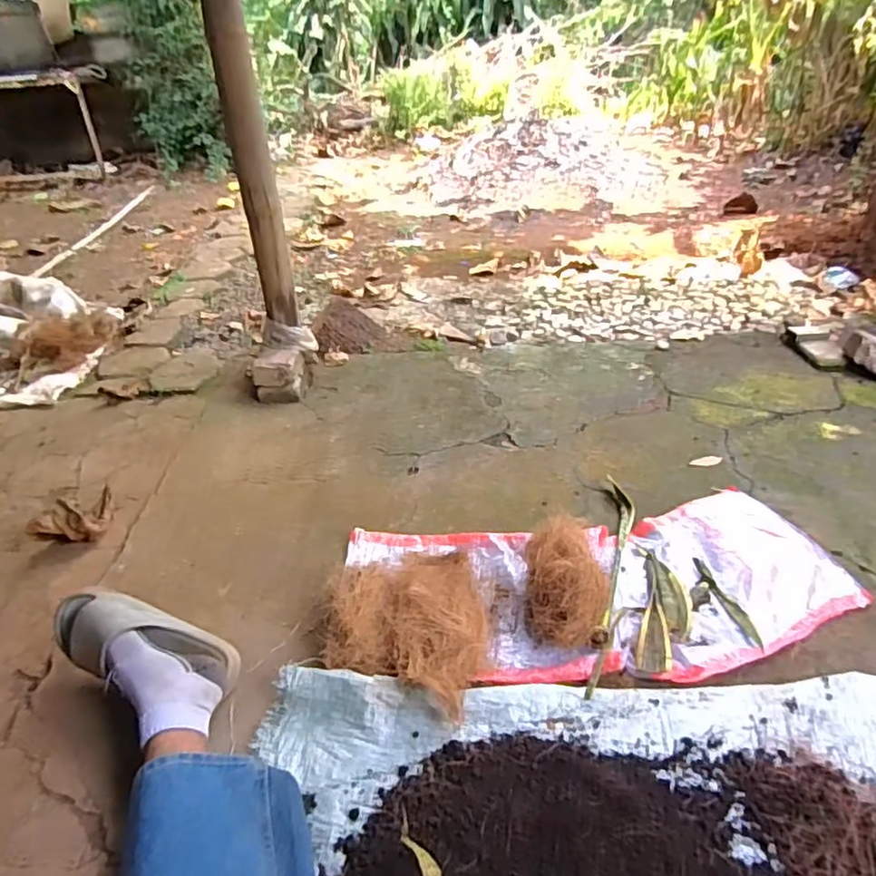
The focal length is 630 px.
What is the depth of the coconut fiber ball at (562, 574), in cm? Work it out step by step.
Opposite edges: (567, 515), (564, 648)
True size: about 19.5 cm
Size in pixels = sqrt((567 - 564)^2 + (648 - 515)^2) = 133 px
Distance from the camera = focal length * true size / size in pixels = 630 * 19.5 / 133 = 92.4 cm
